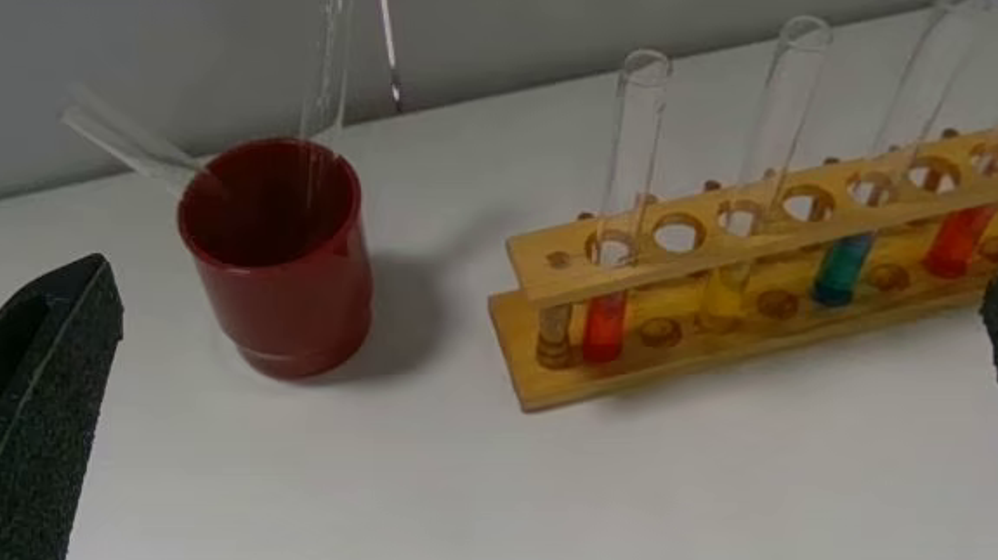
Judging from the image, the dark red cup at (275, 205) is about 4.3 inches long.
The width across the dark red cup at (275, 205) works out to 2.8 inches.
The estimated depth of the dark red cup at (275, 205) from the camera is 20.8 inches.
